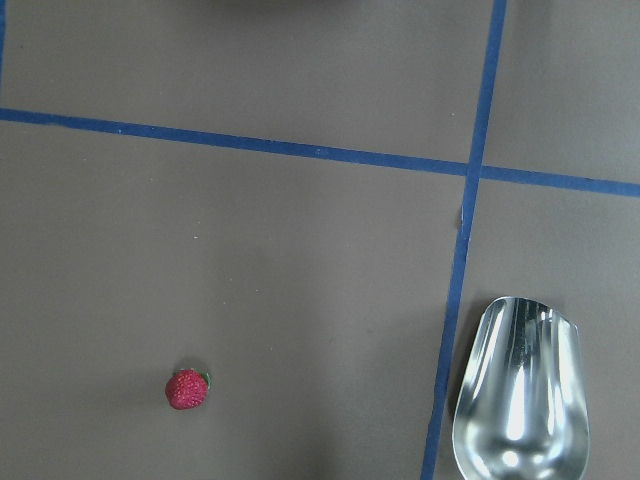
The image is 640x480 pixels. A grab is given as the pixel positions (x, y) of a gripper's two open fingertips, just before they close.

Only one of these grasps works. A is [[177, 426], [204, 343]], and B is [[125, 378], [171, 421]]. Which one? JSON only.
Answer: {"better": "A", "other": "misses"}

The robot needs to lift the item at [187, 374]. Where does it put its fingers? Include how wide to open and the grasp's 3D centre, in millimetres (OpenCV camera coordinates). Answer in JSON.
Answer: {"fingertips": [[167, 363], [213, 407]], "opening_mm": 52, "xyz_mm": [-107, 120, 379]}

